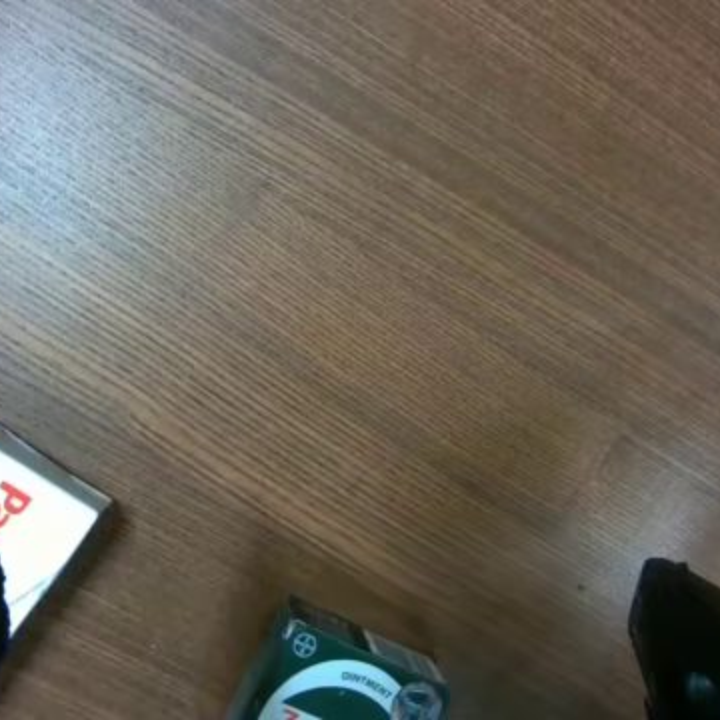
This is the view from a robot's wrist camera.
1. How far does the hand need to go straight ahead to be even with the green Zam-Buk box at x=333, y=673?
75 millimetres
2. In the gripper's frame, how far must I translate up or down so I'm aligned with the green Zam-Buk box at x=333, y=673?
113 millimetres down
